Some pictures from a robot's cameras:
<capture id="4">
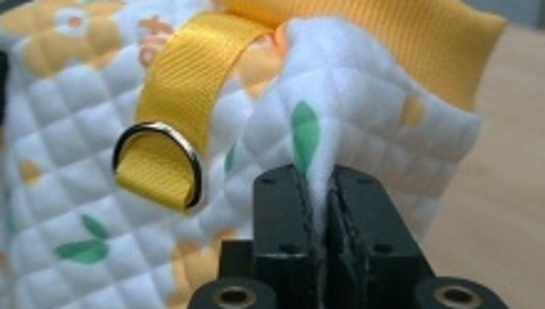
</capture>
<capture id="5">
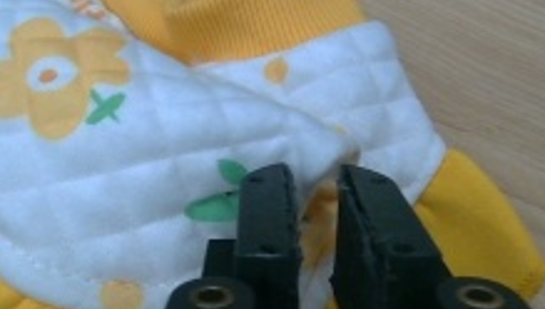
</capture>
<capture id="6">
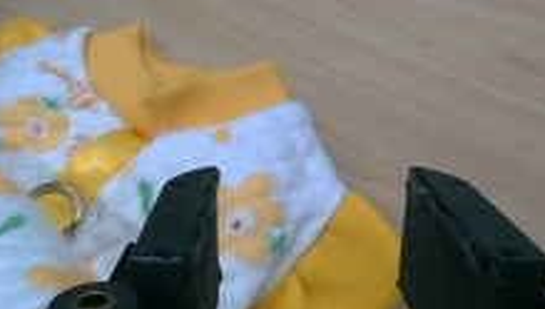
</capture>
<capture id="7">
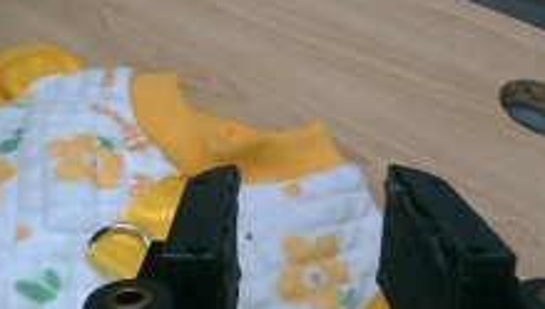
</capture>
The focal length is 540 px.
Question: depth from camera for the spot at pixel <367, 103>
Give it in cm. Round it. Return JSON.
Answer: {"result_cm": 29}

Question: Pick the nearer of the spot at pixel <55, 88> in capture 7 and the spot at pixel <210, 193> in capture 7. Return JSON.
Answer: {"result": "spot at pixel <210, 193> in capture 7"}

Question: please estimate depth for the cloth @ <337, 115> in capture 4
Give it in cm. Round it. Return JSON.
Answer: {"result_cm": 10}

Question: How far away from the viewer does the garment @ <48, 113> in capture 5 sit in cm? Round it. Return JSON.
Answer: {"result_cm": 9}

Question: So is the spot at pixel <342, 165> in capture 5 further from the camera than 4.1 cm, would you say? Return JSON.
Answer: {"result": true}

